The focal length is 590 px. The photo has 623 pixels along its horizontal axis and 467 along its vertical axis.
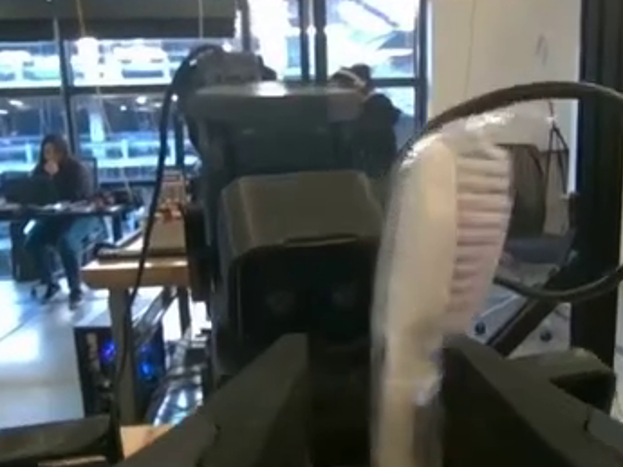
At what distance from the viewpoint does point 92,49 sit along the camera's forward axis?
13.678 feet

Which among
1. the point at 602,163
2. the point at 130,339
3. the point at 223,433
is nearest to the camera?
the point at 223,433

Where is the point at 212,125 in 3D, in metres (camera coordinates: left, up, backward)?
(0.036, 0.039, -0.218)

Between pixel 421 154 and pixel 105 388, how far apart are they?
2504 millimetres

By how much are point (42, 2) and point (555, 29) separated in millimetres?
3509

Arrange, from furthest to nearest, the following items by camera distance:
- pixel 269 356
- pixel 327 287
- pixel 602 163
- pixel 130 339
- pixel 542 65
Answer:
pixel 542 65
pixel 130 339
pixel 602 163
pixel 327 287
pixel 269 356

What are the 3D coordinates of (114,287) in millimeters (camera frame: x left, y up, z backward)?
(601, -168, -1802)

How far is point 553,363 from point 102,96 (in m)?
4.433

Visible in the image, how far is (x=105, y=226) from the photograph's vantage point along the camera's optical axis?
395.5 cm

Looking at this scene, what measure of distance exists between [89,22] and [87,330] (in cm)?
263.2

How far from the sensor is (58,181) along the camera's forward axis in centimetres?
391.5

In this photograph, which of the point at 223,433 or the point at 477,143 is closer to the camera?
the point at 223,433

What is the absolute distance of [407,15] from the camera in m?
4.255

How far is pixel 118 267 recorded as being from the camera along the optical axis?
71.56 inches

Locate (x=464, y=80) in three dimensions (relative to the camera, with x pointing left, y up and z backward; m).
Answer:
(-1.057, 1.050, -4.028)

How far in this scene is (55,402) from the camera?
2.810 m

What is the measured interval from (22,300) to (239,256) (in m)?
4.595

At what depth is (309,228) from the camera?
0.165m

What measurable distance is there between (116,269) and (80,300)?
283.7cm

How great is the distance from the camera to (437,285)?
10.4 cm

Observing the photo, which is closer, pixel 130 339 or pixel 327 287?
pixel 327 287

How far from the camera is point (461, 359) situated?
0.093m

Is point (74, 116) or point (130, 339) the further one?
point (74, 116)
